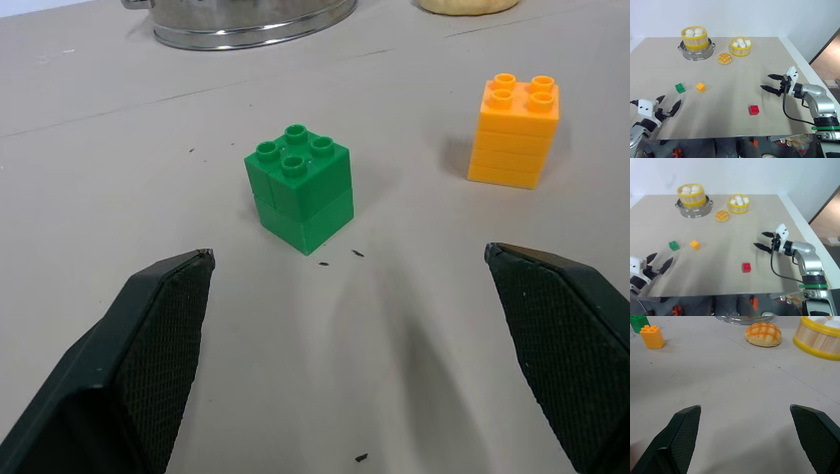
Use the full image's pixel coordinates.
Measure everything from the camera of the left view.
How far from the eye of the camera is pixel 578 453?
66 mm

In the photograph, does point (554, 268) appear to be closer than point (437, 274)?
Yes

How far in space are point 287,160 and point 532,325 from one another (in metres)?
0.10

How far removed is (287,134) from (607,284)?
4.51 inches

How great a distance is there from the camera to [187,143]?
0.759ft

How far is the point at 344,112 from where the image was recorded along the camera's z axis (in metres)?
0.24

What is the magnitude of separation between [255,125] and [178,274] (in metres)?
0.17

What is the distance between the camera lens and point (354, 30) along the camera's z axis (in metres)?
0.34

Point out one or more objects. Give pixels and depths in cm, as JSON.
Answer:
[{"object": "green cube", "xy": [297, 188], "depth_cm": 13.8}, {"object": "orange-yellow cube", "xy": [514, 130], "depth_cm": 16.1}]

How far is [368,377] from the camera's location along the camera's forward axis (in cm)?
12.2

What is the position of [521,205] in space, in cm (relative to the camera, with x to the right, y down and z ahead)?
(9.0, -1.4, 17.3)

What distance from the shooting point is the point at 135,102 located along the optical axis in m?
0.28

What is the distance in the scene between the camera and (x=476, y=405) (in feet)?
0.37

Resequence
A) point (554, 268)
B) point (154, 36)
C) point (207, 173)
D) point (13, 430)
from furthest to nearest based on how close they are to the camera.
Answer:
point (154, 36) > point (207, 173) > point (554, 268) > point (13, 430)

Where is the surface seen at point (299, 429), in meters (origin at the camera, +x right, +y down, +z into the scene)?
(-0.004, 0.055, 0.112)

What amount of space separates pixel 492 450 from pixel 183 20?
365 mm

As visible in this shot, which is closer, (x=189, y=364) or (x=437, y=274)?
(x=189, y=364)

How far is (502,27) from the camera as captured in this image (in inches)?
12.50
